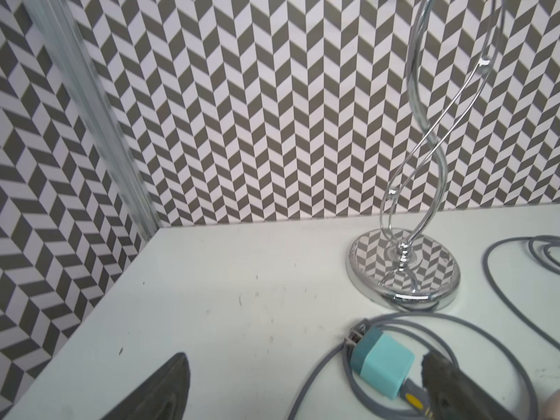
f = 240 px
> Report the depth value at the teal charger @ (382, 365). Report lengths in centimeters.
19.9
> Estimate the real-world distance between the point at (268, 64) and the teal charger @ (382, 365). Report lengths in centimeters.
39.0
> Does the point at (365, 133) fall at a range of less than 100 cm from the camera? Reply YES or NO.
YES
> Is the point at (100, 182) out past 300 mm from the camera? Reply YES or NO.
YES
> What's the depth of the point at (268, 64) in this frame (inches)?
14.5
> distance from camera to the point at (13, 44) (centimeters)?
30.9
